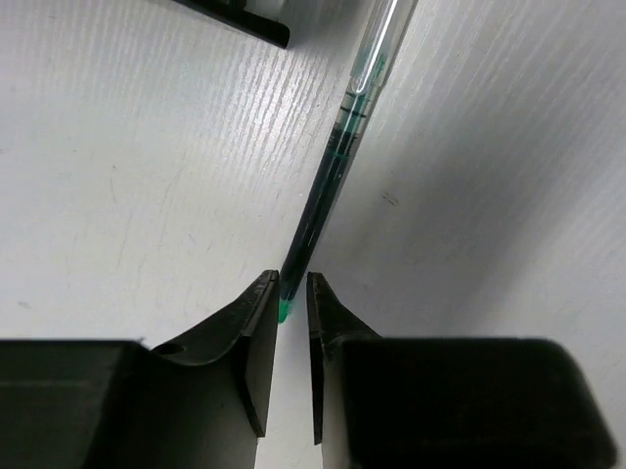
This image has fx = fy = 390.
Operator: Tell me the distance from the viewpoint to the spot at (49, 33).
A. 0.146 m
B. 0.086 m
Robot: A
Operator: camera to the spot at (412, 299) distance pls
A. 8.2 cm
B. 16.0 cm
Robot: B
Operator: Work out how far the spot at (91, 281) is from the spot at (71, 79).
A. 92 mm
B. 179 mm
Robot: A
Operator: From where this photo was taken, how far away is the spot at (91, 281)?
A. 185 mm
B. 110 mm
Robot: A
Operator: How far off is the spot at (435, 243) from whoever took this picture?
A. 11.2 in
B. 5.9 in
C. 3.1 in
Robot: B
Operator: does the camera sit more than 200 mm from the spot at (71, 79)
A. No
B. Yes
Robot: A
